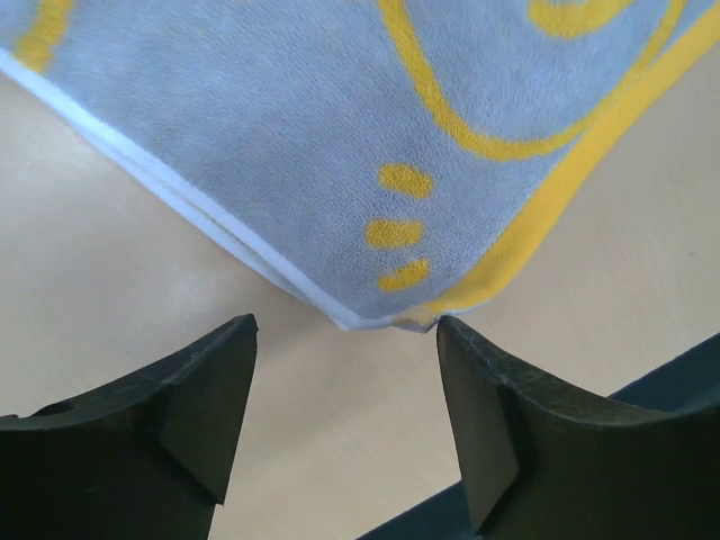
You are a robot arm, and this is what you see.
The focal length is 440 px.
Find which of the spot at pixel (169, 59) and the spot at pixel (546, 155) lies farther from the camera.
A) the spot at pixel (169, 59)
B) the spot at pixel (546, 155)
B) the spot at pixel (546, 155)
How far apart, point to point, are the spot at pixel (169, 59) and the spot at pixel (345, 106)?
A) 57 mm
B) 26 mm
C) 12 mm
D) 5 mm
A) 57 mm
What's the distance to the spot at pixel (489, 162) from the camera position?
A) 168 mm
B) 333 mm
A) 168 mm
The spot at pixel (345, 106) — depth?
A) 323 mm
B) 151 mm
B) 151 mm
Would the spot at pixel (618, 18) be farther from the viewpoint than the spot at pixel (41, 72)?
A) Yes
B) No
A) Yes
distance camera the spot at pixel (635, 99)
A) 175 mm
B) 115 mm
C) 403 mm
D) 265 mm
A) 175 mm
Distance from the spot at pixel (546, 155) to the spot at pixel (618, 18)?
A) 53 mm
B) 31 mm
A) 53 mm
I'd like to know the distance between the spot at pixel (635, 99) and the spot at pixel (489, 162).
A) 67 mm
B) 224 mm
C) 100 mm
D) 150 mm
A) 67 mm
